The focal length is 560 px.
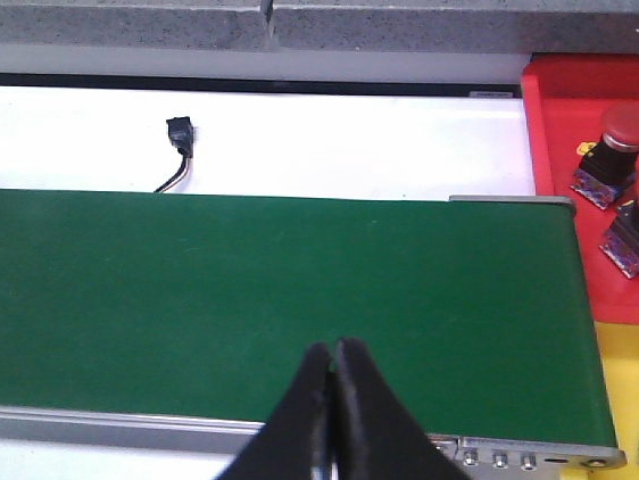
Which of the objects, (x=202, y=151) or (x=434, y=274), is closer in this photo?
(x=434, y=274)

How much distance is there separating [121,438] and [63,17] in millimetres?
350

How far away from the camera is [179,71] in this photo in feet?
1.750

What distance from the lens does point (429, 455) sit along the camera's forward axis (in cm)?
7.3

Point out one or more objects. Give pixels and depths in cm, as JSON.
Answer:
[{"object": "red tray", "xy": [563, 121], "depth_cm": 47.9}]

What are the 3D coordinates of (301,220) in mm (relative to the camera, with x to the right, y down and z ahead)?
(-11, -13, 361)

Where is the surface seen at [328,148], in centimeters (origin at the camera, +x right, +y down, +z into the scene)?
(0.7, -8.0, 48.6)

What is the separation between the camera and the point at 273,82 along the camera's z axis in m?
0.536

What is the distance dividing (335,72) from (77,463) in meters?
0.370

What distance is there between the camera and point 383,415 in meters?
0.083

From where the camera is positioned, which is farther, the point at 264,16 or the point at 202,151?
the point at 202,151

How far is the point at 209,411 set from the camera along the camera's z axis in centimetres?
29.8

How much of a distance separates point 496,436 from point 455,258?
0.339 feet

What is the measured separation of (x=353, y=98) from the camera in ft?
1.702

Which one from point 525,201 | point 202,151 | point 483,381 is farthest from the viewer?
point 202,151

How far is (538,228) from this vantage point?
13.48 inches

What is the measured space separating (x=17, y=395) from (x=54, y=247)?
0.314 feet

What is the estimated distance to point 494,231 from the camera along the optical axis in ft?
1.128
